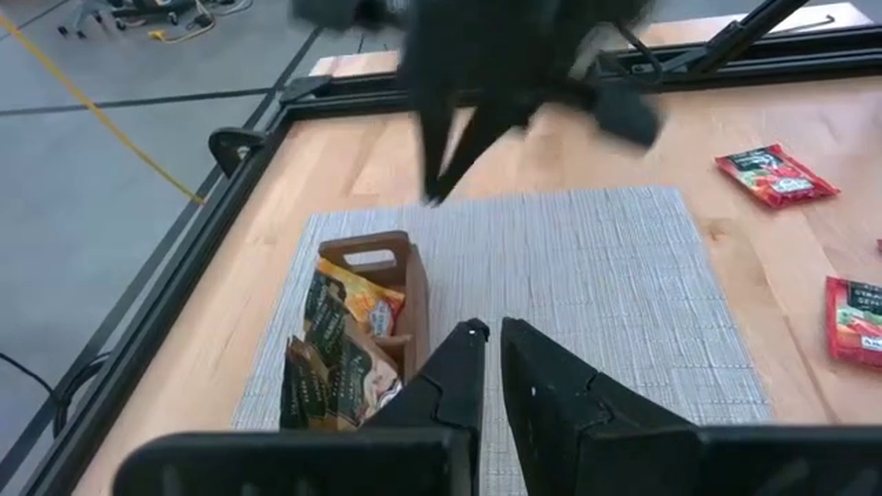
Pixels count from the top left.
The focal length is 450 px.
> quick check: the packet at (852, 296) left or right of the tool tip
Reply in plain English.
To grasp the packet at (852, 296), the jaws have to slide right.
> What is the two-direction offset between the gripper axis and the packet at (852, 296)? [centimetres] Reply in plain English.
The alignment correction needed for the packet at (852, 296) in gripper coordinates is 27.0 centimetres right and 7.7 centimetres down.
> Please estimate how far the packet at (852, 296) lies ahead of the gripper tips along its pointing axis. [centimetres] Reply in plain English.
The along-axis distance from the fingertips to the packet at (852, 296) works out to 18.0 centimetres.
